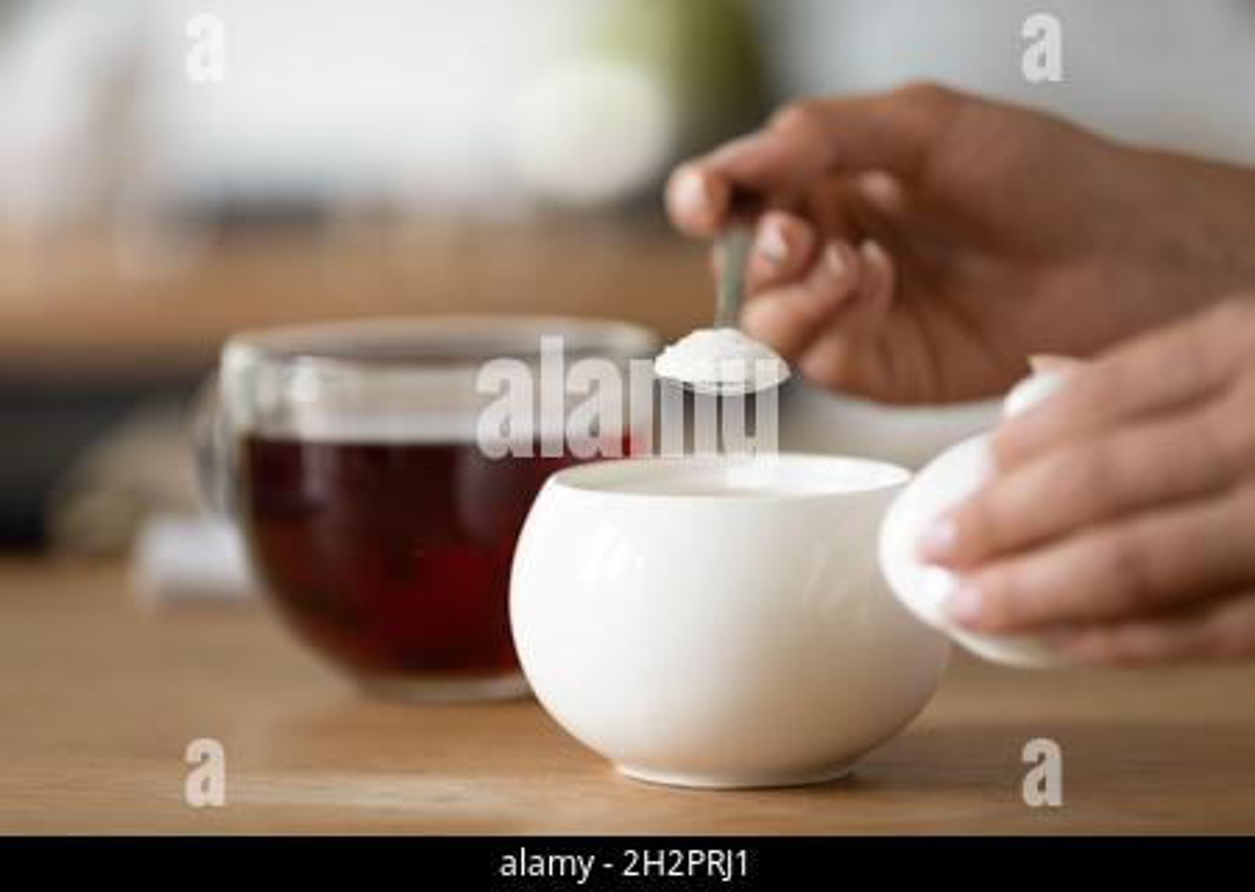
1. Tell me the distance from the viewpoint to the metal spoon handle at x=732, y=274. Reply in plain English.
Depth: 843 millimeters.
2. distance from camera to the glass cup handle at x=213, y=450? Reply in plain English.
About 901 millimeters.
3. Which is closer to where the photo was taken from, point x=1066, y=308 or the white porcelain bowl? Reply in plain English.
The closer one is the white porcelain bowl.
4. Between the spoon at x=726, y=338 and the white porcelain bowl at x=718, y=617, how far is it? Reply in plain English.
69 millimeters
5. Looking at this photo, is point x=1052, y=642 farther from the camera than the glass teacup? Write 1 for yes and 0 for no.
0
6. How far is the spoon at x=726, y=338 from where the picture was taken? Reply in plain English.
Roughly 737 millimeters.
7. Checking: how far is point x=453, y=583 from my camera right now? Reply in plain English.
Around 814 millimeters.
